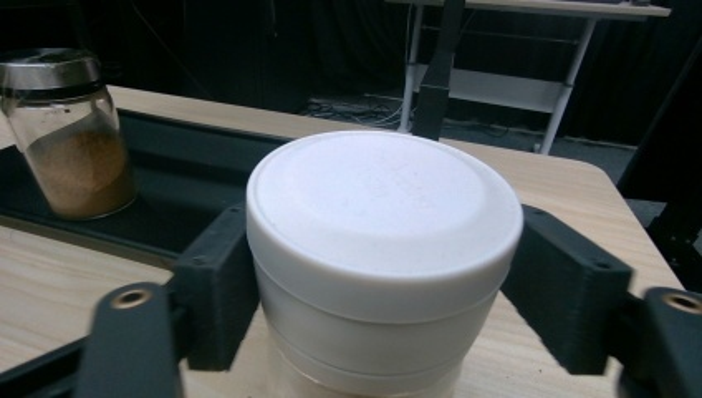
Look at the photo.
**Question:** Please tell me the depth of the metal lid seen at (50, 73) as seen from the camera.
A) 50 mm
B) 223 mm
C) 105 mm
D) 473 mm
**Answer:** B) 223 mm

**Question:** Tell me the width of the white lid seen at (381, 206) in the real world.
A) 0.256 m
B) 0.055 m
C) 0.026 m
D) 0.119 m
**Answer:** B) 0.055 m

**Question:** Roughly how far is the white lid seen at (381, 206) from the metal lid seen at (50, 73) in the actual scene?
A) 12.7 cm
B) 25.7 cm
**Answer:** B) 25.7 cm

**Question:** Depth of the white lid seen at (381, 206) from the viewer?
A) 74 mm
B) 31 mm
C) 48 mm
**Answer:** A) 74 mm

